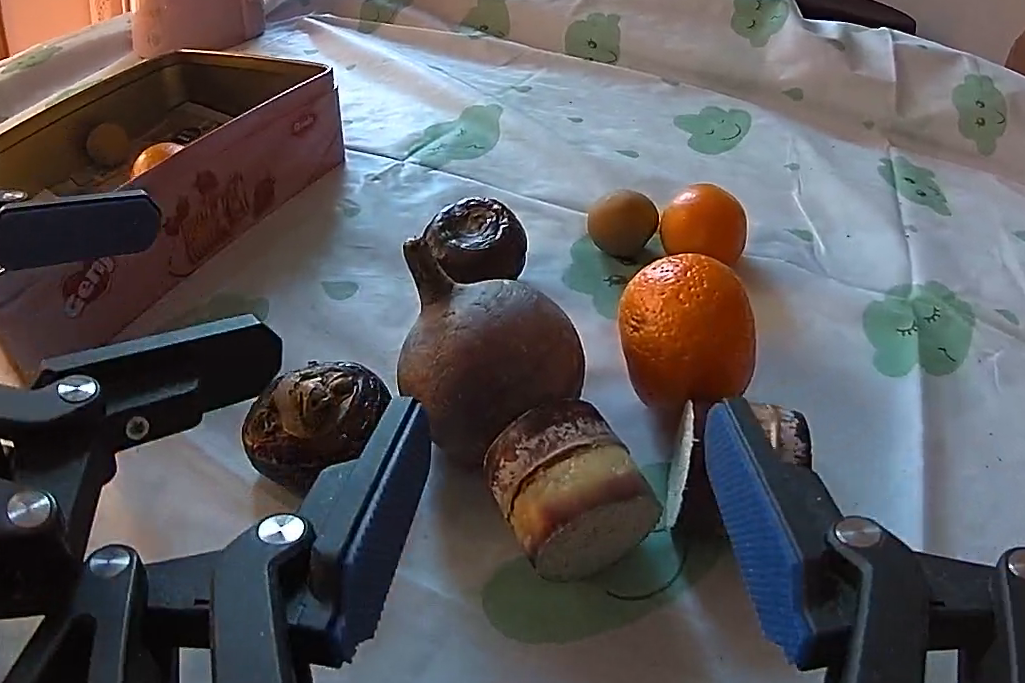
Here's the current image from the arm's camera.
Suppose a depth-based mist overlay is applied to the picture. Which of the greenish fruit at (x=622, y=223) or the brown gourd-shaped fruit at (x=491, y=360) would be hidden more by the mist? the greenish fruit
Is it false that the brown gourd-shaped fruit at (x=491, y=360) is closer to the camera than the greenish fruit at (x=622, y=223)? no
